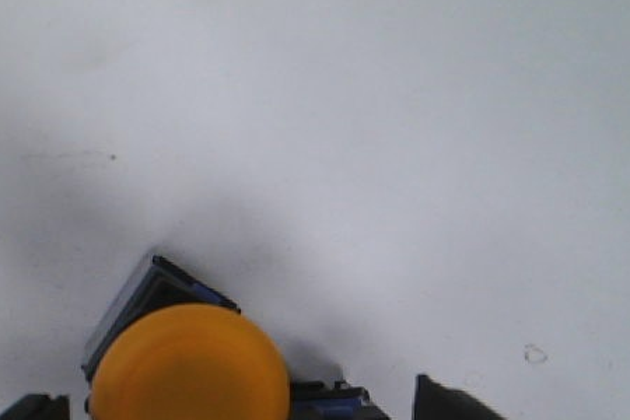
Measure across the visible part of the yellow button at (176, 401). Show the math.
Real size ≈ 3.9 cm
Edges: (90, 401), (289, 401)
Apparent size = 289 − 90 = 199 px
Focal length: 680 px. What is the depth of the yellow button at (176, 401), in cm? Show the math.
Depth = focal length × real size / apparent size = 680 × 3.9 / 199 = 13.3 cm
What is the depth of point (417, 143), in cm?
21.6
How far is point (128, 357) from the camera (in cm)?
12.9
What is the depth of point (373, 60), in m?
0.21
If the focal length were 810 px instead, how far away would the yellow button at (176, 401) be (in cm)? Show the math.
Depth = focal length × real size / apparent size = 810 × 3.9 / 199 = 15.9 cm
